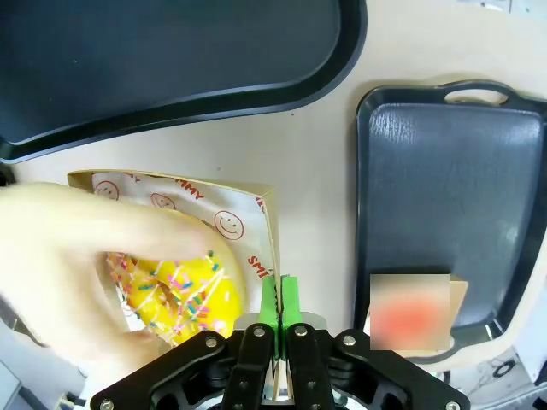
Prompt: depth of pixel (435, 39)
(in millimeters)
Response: It's roughly 260 millimeters from the lens.

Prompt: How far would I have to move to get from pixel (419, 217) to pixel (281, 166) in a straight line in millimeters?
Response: 174 millimeters or so.

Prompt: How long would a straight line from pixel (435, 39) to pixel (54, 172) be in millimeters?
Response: Close to 502 millimeters.

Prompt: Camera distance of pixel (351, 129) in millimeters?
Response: Looks like 311 millimeters.

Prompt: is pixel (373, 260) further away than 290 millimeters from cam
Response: Yes.

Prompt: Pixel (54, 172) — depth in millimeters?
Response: Somewhere near 354 millimeters.

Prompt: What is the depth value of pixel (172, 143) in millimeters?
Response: Depth: 330 millimeters.

